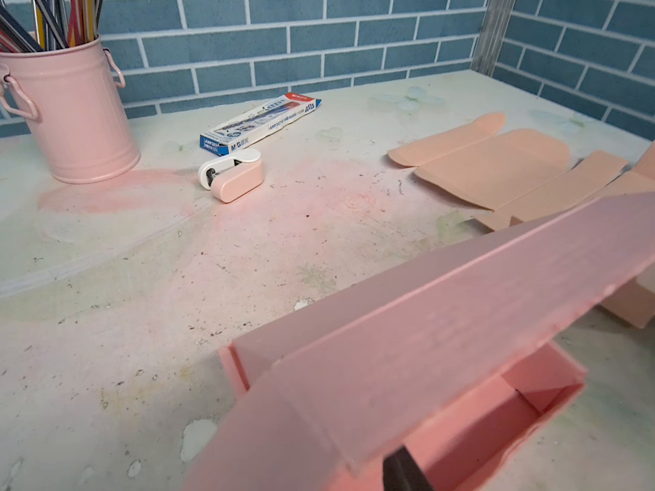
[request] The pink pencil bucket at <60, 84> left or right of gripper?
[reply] left
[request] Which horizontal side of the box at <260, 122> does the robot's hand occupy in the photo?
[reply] right
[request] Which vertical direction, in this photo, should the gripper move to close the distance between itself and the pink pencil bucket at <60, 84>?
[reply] up
